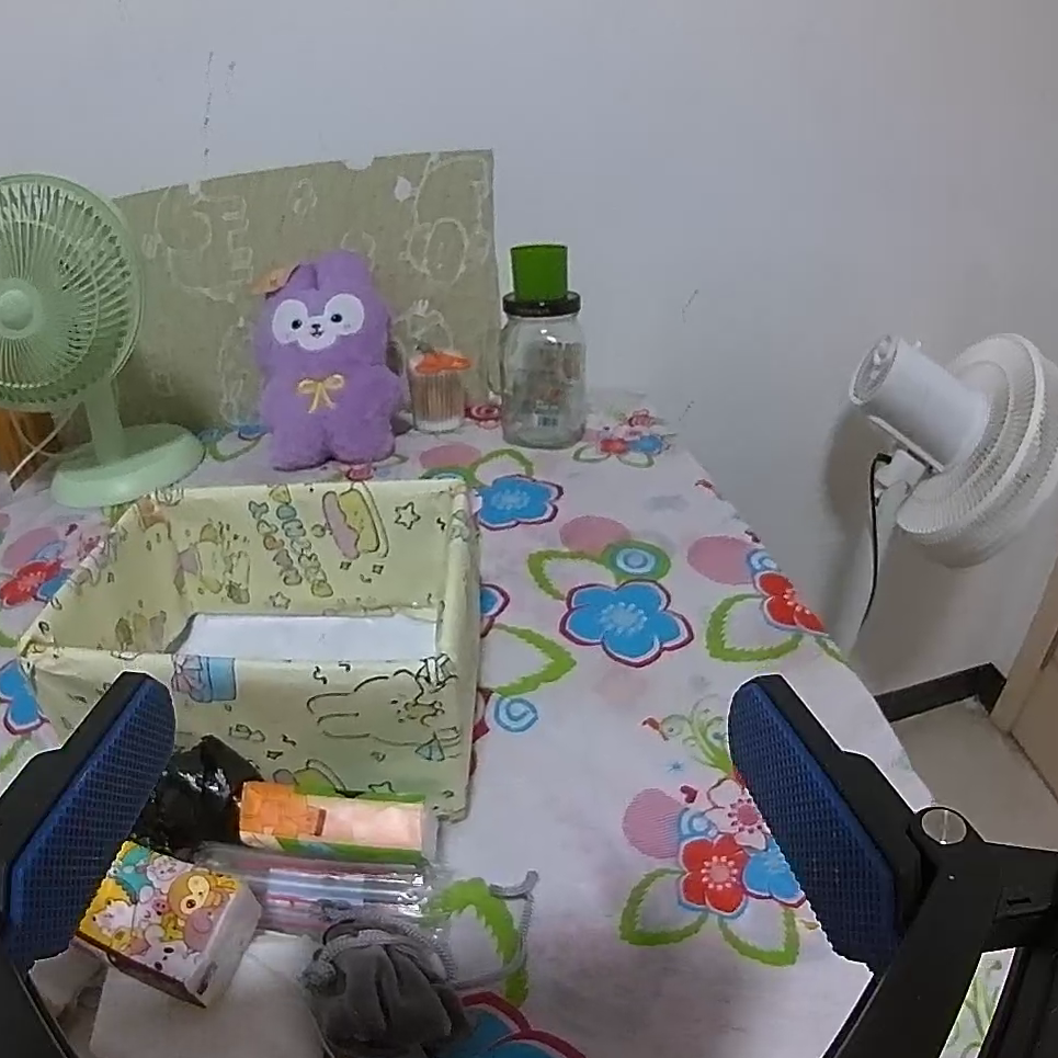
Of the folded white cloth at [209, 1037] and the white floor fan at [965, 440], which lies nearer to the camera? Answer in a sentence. Depth-wise, of the folded white cloth at [209, 1037] and the white floor fan at [965, 440], the nearer is the folded white cloth.
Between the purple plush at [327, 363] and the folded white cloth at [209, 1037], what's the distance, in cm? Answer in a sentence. The Euclidean distance from the purple plush at [327, 363] to the folded white cloth at [209, 1037] measures 54.1 centimetres.
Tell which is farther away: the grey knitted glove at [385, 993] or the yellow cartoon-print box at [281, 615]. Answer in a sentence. Depth comparison of the grey knitted glove at [385, 993] and the yellow cartoon-print box at [281, 615]: the farther is the yellow cartoon-print box.
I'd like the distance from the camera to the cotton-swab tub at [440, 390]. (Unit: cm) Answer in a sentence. The cotton-swab tub at [440, 390] has a depth from the camera of 66.5 centimetres.
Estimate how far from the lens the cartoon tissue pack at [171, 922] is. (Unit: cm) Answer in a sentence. Relative to the camera, the cartoon tissue pack at [171, 922] sits at a depth of 18.5 centimetres.
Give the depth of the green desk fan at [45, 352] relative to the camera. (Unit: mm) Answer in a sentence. From where the picture was taken, the green desk fan at [45, 352] is about 488 millimetres away.
